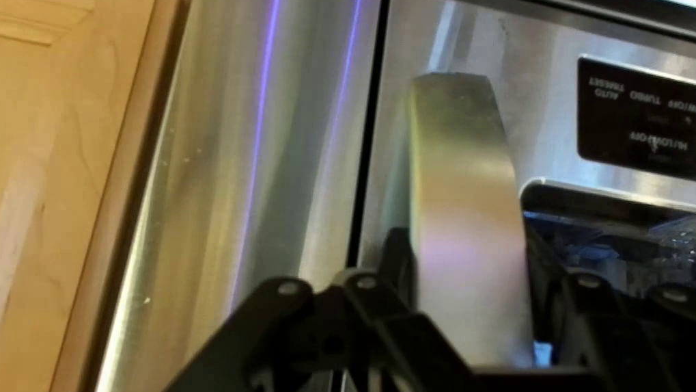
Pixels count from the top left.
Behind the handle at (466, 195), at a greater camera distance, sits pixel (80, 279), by 91 mm.
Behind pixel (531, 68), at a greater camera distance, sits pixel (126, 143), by 63 mm.
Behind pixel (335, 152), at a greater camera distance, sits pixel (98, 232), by 63 mm.
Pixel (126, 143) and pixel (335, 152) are 134 mm apart.
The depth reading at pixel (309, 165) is 181 mm.
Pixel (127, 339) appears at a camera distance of 161 mm.
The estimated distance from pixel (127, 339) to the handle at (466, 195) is 116 mm.
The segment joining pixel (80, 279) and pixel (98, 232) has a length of 23 mm.
